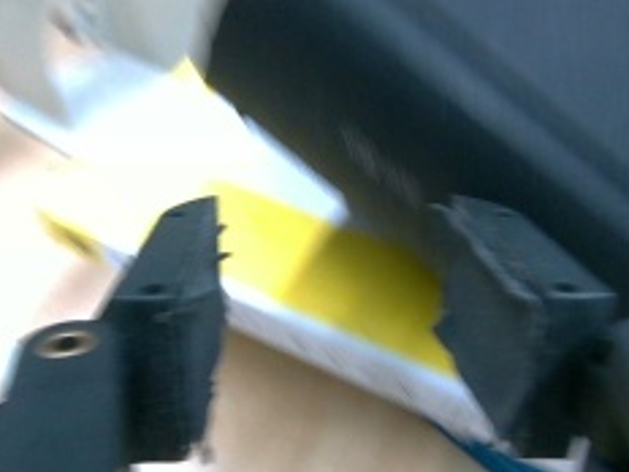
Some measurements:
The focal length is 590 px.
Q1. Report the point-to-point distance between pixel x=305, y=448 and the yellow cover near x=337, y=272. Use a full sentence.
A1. The yellow cover near x=337, y=272 lies at a distance from pixel x=305, y=448 of about 2.7 inches.

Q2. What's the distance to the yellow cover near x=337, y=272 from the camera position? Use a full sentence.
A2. Seen from the camera, the yellow cover near x=337, y=272 lies at a depth of 6.6 inches.

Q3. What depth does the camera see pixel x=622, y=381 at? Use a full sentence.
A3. Measured from the camera, pixel x=622, y=381 is 2.7 inches away.

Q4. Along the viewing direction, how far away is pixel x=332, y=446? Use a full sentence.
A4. Measured from the camera, pixel x=332, y=446 is 7.8 inches away.

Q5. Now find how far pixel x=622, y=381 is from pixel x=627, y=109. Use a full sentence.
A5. Between pixel x=627, y=109 and pixel x=622, y=381, the distance is 2.4 inches.

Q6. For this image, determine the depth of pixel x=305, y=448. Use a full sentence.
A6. Pixel x=305, y=448 sits 7.7 inches from the camera.

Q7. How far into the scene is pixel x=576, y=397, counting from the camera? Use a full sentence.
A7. From the look of it, pixel x=576, y=397 is 3.2 inches from the camera.

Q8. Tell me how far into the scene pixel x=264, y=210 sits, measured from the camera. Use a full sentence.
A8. The depth of pixel x=264, y=210 is 7.2 inches.

